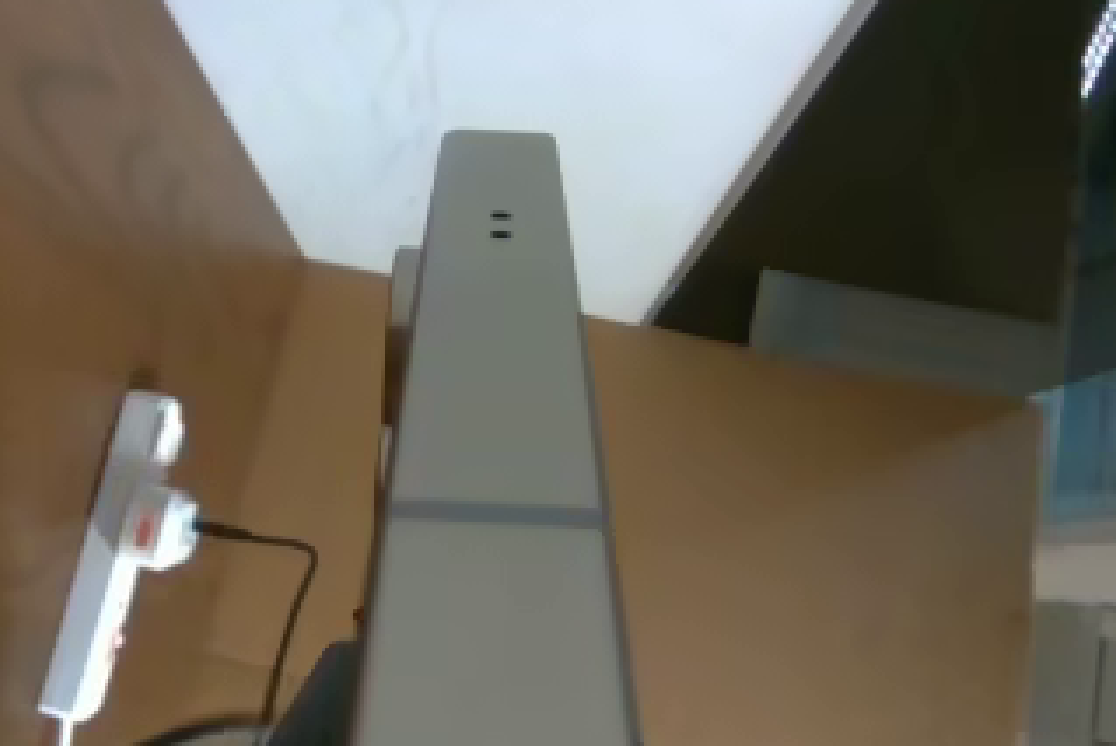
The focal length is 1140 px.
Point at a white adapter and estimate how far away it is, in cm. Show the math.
Position in the image: (141, 537)
Opposite edges: (90, 721), (177, 400)
Span in the image = sqrt((177 - 90)^2 + (721 - 400)^2) = 333 px
Actual span ≈ 20.9 cm
Distance from the camera = focal length * actual span / span in the image = 1140 * 20.9 / 333 = 71.5 cm
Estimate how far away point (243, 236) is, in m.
0.940
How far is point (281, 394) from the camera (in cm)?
117.9
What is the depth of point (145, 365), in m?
0.764
